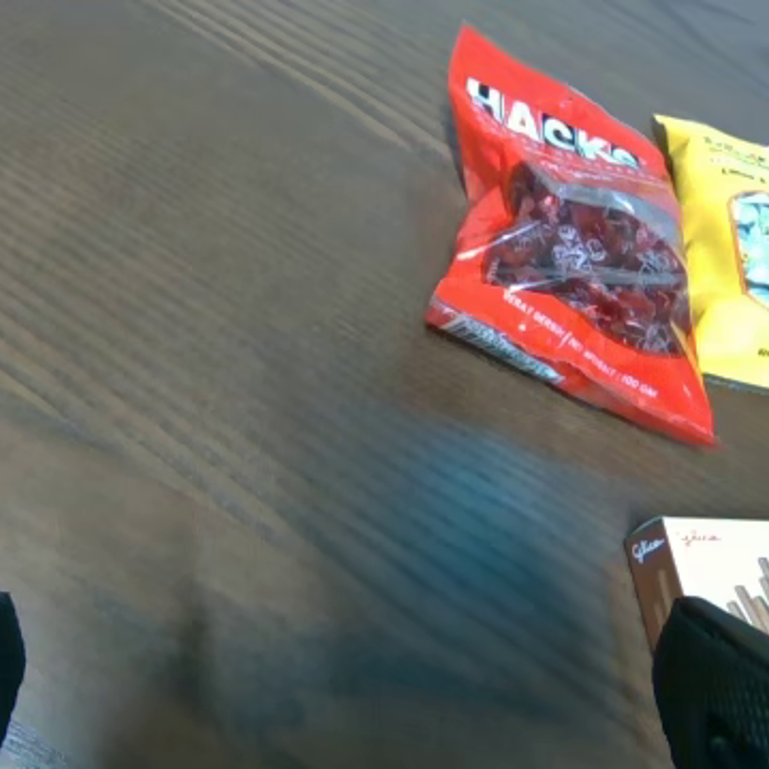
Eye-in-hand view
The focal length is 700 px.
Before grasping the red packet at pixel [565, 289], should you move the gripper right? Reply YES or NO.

YES

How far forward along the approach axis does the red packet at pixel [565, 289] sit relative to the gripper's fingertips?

14.8 centimeters.

